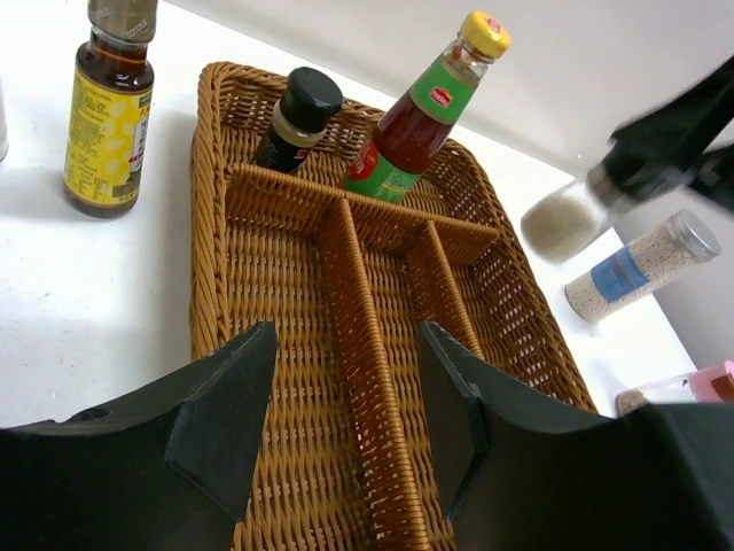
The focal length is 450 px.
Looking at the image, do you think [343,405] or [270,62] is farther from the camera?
[270,62]

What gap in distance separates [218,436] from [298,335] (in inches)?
8.60

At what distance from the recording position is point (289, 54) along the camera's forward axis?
53.4 centimetres

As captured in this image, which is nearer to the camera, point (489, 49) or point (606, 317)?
point (489, 49)

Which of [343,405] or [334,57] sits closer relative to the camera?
[343,405]

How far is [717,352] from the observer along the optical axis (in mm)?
652

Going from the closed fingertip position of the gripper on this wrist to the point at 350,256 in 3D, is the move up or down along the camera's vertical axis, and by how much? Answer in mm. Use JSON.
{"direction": "up", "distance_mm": 34}

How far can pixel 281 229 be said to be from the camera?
0.357 m

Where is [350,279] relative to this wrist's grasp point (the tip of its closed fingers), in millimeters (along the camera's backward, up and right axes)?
(-159, 18, -1)

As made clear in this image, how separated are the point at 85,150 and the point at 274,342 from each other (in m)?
0.191

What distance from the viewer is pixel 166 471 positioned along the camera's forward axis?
0.070m

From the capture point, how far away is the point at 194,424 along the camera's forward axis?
8.1 cm

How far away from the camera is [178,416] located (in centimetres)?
7.5

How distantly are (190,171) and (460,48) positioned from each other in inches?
8.53

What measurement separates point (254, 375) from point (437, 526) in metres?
0.222

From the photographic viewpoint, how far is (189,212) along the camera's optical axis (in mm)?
333

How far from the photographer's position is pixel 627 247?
1.618 feet

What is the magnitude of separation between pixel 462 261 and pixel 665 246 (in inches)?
8.40

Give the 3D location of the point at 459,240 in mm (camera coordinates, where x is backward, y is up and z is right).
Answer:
(-415, 38, 93)

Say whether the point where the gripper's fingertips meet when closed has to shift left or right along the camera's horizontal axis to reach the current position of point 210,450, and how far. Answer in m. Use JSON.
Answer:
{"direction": "left", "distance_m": 0.025}

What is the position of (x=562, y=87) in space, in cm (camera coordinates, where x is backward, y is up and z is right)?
(-67.0, 29.3, 30.8)

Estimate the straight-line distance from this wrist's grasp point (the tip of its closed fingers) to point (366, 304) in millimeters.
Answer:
139

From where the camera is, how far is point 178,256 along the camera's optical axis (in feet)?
1.013

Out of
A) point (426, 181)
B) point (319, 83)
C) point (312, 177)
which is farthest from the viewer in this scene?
point (426, 181)

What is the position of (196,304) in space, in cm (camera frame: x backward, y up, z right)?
(-24.3, -1.2, -8.8)

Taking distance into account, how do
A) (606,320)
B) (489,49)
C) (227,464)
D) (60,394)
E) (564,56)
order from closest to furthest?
(227,464), (60,394), (489,49), (606,320), (564,56)

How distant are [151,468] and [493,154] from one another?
2.259ft
